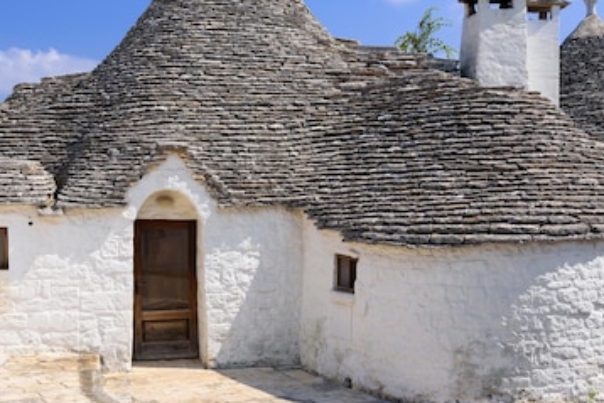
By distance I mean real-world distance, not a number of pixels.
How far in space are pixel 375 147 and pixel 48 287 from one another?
528 cm

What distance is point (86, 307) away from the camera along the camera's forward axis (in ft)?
35.0

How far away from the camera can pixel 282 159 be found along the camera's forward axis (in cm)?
1157

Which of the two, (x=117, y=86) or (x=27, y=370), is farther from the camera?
(x=117, y=86)

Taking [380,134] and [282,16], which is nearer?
[380,134]

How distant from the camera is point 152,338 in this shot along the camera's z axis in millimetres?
11458

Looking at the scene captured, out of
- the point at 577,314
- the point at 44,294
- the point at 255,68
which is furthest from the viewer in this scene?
the point at 255,68

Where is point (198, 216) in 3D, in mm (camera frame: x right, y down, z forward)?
(-1558, 225, 10904)

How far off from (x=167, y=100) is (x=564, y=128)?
5928 millimetres

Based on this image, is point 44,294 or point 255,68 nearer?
point 44,294

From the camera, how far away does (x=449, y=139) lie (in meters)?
10.3

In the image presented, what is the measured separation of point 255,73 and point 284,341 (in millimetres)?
4548

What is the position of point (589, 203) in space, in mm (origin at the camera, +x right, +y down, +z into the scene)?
(3454, 19, 9052)

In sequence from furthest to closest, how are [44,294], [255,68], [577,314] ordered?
[255,68]
[44,294]
[577,314]

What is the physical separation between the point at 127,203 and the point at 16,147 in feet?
8.91

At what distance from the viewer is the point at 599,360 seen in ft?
29.3

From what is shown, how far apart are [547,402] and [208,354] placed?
15.7 feet

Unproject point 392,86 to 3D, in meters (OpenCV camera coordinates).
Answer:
(1.48, -1.90, 12.23)

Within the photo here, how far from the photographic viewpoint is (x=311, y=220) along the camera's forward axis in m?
10.7

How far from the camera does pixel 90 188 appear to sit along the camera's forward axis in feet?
34.7

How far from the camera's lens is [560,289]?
8.69 meters

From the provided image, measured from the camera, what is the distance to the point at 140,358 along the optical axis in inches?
446

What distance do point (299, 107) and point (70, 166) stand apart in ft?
12.7
